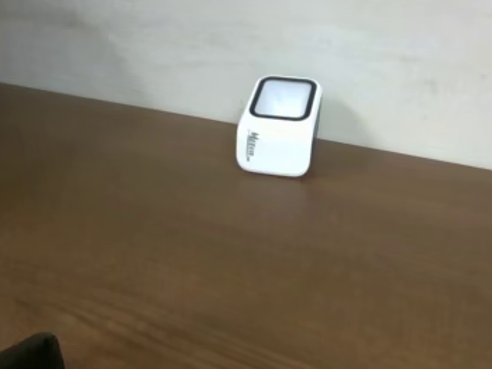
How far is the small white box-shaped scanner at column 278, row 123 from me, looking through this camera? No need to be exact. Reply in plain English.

Close to 53 cm.

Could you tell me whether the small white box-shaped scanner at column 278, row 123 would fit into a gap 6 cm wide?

no

